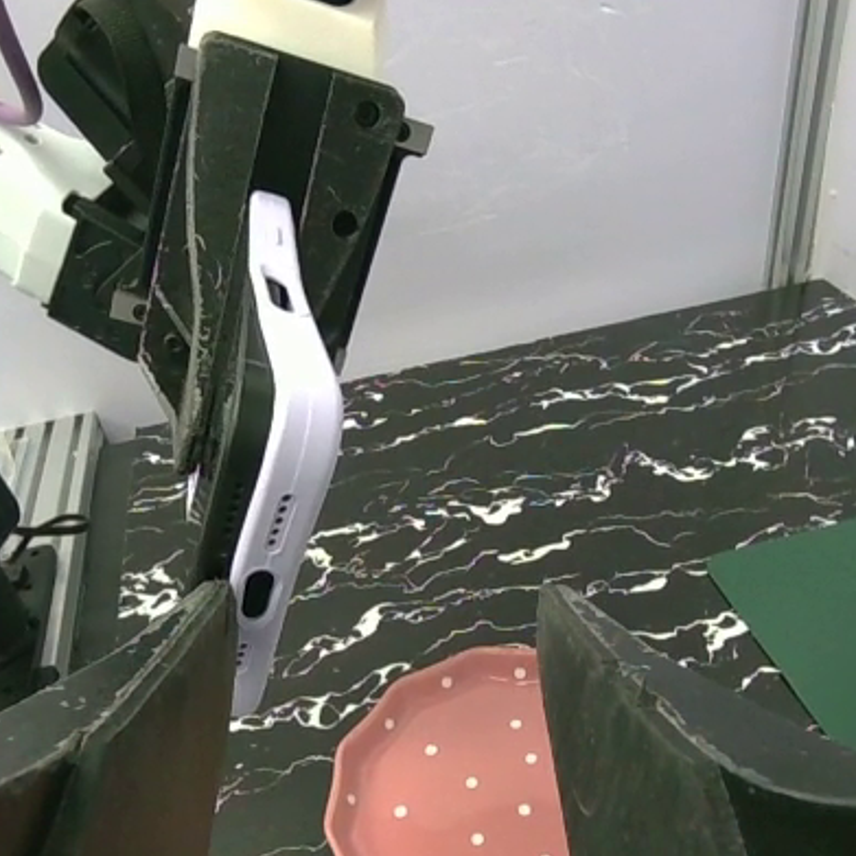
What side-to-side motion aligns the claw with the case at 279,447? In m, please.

About 0.017 metres to the left, I think.

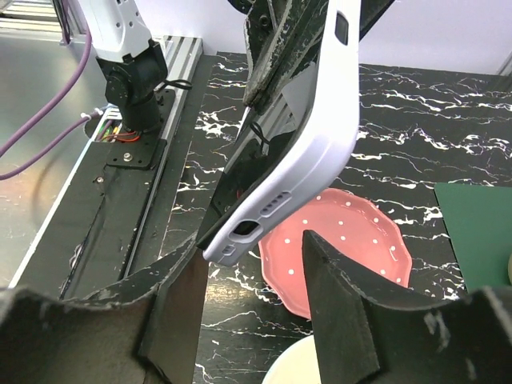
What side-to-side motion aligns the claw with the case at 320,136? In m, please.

About 0.013 metres to the right, I think.

